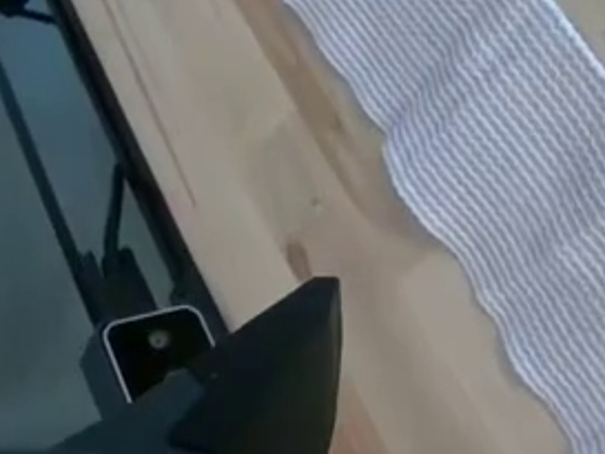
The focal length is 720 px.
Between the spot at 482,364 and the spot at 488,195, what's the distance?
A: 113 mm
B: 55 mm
B
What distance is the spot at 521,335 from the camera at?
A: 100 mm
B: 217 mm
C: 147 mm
B
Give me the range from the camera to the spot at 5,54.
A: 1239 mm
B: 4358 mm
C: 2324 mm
C
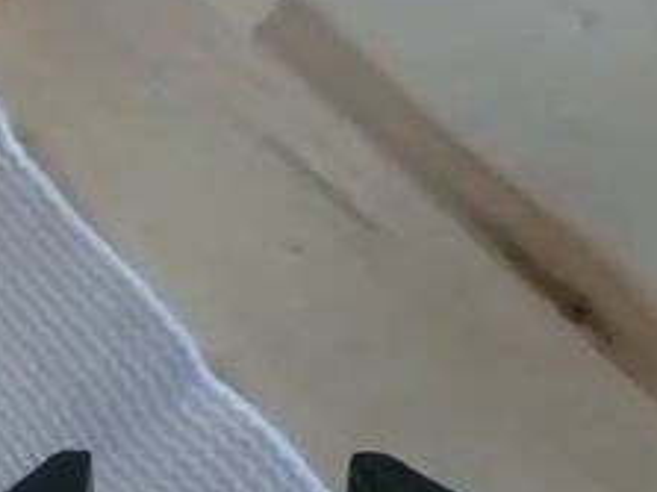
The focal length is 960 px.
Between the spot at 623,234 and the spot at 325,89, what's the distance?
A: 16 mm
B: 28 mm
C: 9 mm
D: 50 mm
D
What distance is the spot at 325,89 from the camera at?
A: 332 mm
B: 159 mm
B
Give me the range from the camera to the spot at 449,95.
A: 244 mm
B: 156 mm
B
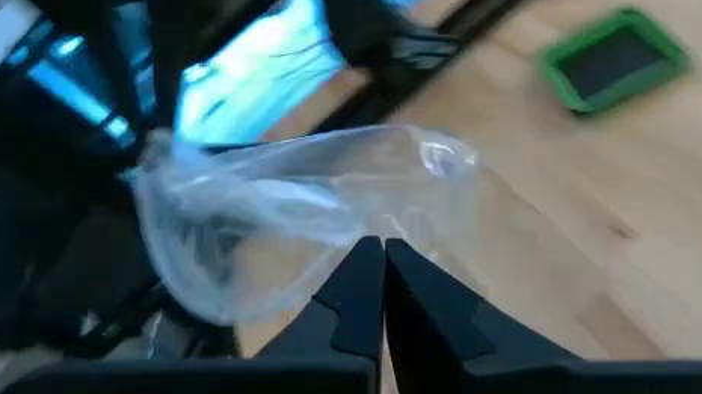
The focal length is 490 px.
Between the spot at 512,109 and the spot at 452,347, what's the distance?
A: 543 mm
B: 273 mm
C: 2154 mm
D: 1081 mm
A
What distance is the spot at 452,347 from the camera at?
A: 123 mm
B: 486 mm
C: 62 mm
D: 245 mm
C
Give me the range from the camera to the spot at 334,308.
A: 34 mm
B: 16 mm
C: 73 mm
C
